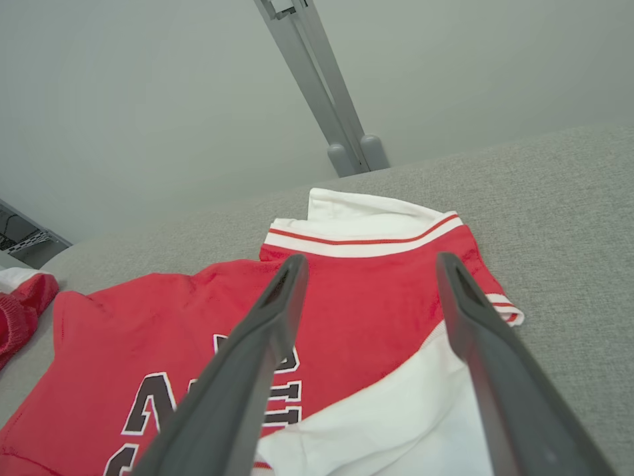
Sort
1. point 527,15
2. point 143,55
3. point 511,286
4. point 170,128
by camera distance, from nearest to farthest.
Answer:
point 511,286, point 527,15, point 143,55, point 170,128

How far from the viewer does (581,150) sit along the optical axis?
25.2 cm

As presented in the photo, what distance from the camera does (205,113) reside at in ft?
2.155

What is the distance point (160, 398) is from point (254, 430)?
0.755 feet

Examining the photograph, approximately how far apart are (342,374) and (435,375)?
65 mm

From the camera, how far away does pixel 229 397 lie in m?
0.066

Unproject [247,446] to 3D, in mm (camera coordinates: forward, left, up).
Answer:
(67, 14, -41)

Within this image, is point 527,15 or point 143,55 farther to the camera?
point 143,55

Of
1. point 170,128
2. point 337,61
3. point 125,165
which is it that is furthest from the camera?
point 125,165

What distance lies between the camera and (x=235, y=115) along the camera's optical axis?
64.5 cm

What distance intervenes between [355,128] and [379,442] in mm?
553

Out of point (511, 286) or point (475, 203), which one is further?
point (475, 203)

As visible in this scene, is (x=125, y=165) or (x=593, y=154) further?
(x=125, y=165)

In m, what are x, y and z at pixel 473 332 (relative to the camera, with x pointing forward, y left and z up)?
(0.074, -0.037, -0.022)

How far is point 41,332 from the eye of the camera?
0.416 m

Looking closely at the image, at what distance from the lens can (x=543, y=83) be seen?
1.550 feet

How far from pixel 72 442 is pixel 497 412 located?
336 millimetres

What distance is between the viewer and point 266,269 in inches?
11.08

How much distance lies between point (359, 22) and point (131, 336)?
49.2cm

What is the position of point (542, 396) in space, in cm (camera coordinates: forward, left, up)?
(5.7, -4.2, -3.0)

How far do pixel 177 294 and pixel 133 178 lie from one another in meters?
0.638

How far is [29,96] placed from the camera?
0.703 m

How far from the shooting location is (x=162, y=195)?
2.856ft
